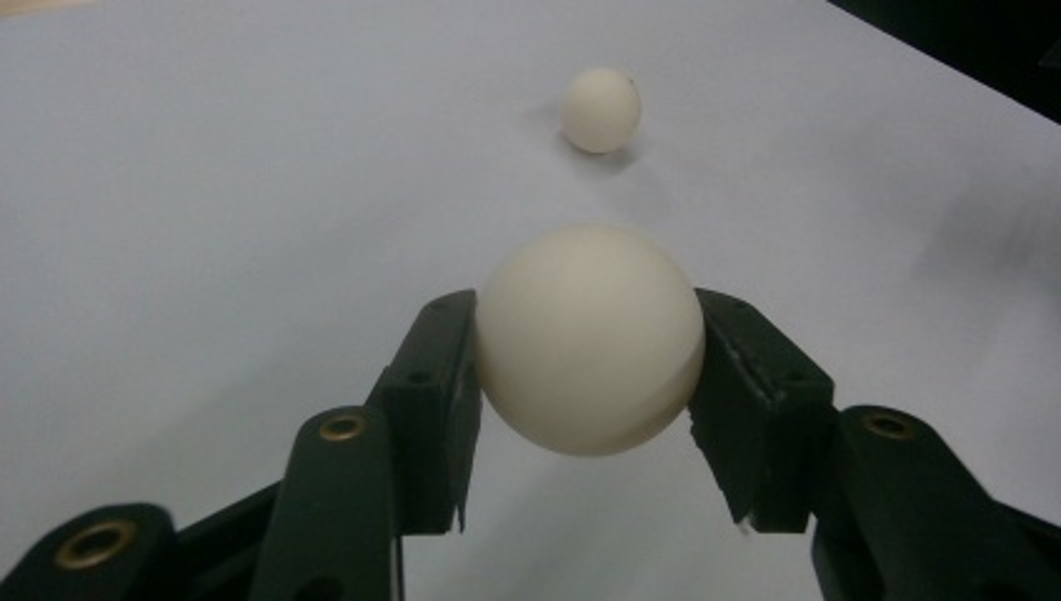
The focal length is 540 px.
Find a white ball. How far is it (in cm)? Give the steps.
Pixel: (601, 101)
Endpoints: (600, 68), (600, 151)
Apparent size = 151 − 68 = 83 px
Actual size ≈ 3.7 cm
Distance = focal length × actual size / apparent size = 540 × 3.7 / 83 = 24.1 cm
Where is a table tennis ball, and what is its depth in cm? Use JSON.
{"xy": [586, 311], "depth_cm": 6.9}
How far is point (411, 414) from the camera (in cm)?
7.5
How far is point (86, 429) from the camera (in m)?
0.159
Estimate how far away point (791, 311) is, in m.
0.237
